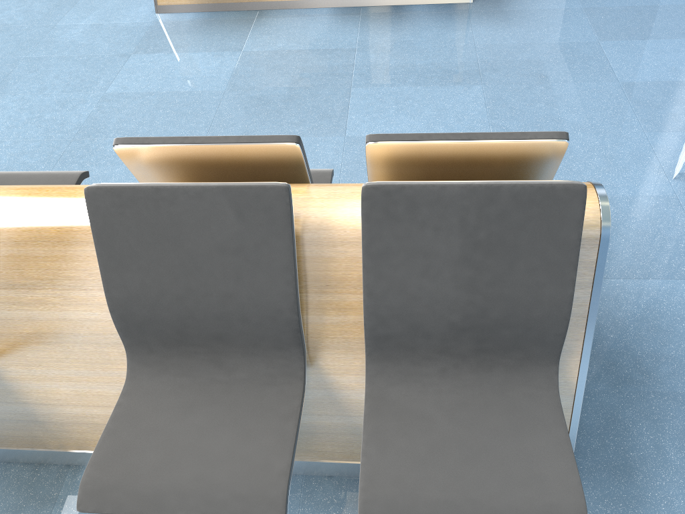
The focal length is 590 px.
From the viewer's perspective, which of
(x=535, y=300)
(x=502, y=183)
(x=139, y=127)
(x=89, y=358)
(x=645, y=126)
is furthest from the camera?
(x=139, y=127)

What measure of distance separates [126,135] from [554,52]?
2.52 metres

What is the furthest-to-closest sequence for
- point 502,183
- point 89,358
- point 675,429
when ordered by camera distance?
1. point 675,429
2. point 89,358
3. point 502,183

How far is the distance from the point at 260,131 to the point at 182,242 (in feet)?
6.01

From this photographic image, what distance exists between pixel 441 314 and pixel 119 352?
35.5 inches

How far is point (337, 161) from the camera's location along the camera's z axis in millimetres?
2904

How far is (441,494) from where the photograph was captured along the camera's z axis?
131 centimetres

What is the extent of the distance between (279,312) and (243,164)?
1.35 ft

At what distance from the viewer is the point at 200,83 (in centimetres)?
355

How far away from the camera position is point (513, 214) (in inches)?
51.8

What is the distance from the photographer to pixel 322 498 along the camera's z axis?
68.3 inches

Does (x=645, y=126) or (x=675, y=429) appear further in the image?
(x=645, y=126)

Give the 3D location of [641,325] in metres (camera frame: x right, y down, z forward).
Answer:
(1.06, 0.24, 2.10)

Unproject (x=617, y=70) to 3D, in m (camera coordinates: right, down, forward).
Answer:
(1.55, -1.05, 3.34)

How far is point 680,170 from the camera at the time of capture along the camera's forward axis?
268 cm

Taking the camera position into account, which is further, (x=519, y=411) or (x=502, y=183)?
(x=519, y=411)

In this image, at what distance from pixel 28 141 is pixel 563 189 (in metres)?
2.95

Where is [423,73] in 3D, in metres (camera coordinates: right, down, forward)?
(0.47, -1.07, 3.46)

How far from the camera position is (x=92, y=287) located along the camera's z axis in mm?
1575

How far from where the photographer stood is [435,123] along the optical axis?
3085mm

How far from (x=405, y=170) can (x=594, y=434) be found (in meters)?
1.01

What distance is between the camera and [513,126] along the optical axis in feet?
9.90
